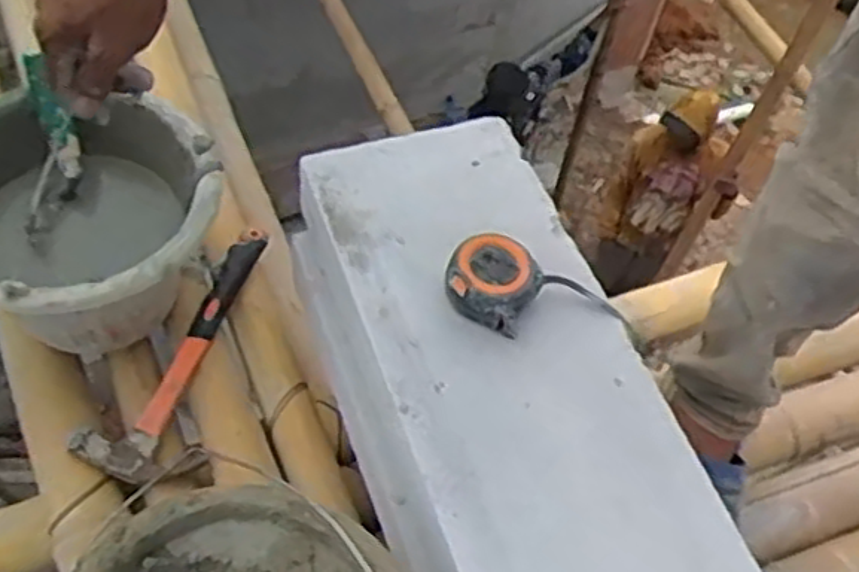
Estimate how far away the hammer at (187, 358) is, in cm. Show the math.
Edges: (267, 240), (85, 461)
Physical size parallel to the image plane ≈ 27.3 cm
Size in the image = √((267 - 85)² + (461 - 240)²) = 286 px
Focal length ≈ 910 px
Distance from the camera = focal length × physical size / size in the image = 910 × 27.3 / 286 = 86.9 cm
